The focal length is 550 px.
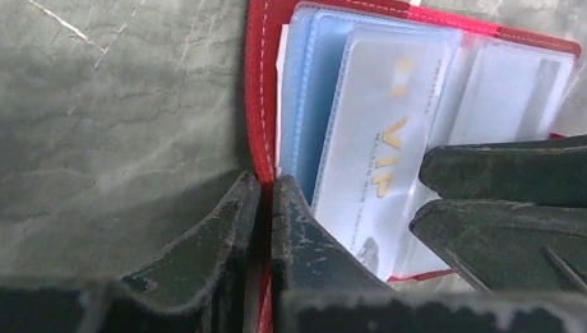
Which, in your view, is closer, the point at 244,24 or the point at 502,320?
the point at 502,320

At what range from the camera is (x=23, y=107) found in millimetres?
118

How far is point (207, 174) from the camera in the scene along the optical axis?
15.3 cm

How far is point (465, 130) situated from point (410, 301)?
0.173m

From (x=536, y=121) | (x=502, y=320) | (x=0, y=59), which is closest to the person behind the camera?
(x=502, y=320)

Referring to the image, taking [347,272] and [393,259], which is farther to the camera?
[393,259]

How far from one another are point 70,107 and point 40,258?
0.039 meters

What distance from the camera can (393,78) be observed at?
0.548 feet

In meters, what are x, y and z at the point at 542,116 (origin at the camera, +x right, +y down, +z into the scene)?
(0.100, -0.020, 0.220)

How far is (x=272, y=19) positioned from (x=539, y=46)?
127 mm

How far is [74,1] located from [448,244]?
0.385ft

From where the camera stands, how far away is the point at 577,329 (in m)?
0.034

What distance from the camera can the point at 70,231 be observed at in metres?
0.137

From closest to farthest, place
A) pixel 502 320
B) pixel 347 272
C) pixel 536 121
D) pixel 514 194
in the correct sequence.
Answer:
pixel 502 320 → pixel 347 272 → pixel 514 194 → pixel 536 121

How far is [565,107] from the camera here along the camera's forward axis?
256 millimetres

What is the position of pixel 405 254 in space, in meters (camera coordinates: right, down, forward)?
(0.040, 0.031, 0.200)

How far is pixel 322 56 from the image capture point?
151mm

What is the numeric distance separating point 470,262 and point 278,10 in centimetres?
8.9

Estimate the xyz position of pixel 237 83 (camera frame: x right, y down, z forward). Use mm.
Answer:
(-15, -22, 147)

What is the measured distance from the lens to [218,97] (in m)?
0.145

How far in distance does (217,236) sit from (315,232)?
0.018m

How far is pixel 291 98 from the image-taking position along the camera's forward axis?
0.151m

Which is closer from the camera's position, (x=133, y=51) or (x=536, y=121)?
(x=133, y=51)
